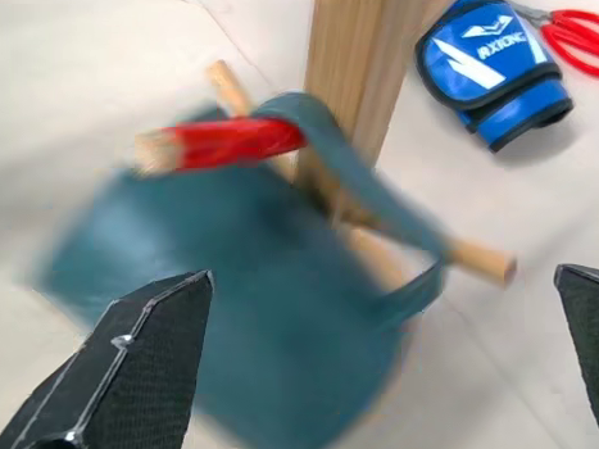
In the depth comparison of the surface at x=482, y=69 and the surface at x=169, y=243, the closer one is the surface at x=169, y=243.
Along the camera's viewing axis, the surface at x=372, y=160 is 16 centimeters out.
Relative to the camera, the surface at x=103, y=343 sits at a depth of 7 centimeters.
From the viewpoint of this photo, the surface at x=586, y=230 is 32 centimeters away.
